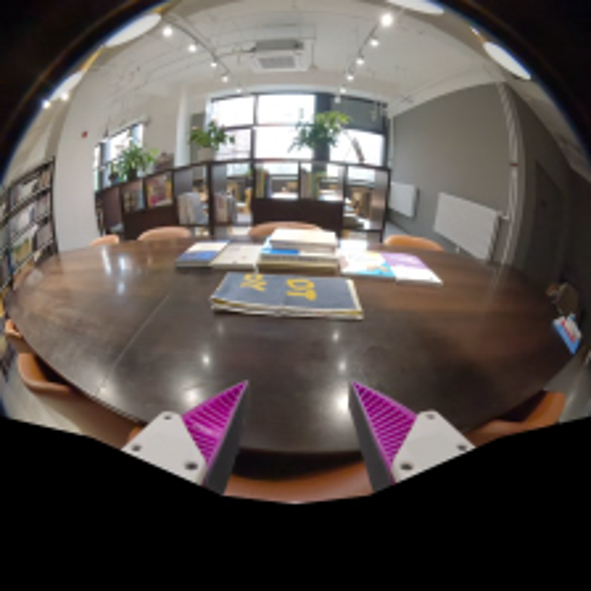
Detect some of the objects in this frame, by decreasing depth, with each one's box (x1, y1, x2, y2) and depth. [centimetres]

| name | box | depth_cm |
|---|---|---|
| white radiator | [388, 182, 417, 216] | 454.9 |
| white radiator | [433, 193, 499, 261] | 224.6 |
| green potted plant | [190, 119, 235, 161] | 168.2 |
| green potted plant | [119, 137, 158, 182] | 156.6 |
| green potted plant | [290, 111, 364, 161] | 141.6 |
| brown chair | [137, 227, 193, 240] | 116.3 |
| brown chair | [248, 222, 322, 237] | 113.8 |
| brown chair | [385, 235, 443, 251] | 113.4 |
| stacked book | [340, 251, 443, 285] | 77.5 |
| stacked book | [259, 230, 338, 274] | 75.6 |
| stacked book | [211, 272, 364, 319] | 57.8 |

